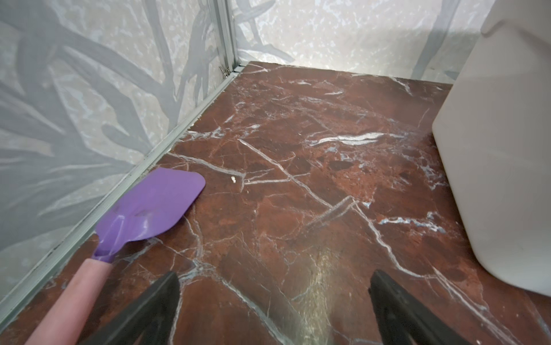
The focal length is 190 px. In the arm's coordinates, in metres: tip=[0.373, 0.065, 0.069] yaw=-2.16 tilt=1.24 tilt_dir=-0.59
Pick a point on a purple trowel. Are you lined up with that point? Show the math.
Purple trowel: at (149, 209)
Where the gripper would land if lowered straight down: (274, 311)
Gap right in the image ≈ -0.106 m
Gap up in the image ≈ 0.067 m
Image right, in the arm's axes = (cos(yaw), sin(yaw)) = (cos(-2.16), sin(-2.16)) = (-0.556, -0.831)
Image up, in the arm's axes = (-sin(yaw), cos(yaw)) = (0.831, -0.556)
Move = gap right × image right + gap up × image up = -0.106 × (-0.556, -0.831) + 0.067 × (0.831, -0.556) = (0.115, 0.051) m
New position = tip + move = (0.373, 0.065) + (0.115, 0.051) = (0.488, 0.116) m
Distance to move = √(0.115² + 0.051²) = 0.126 m
Lined up (within 0.02 m)? 0.126 ≥ 0.02, so no
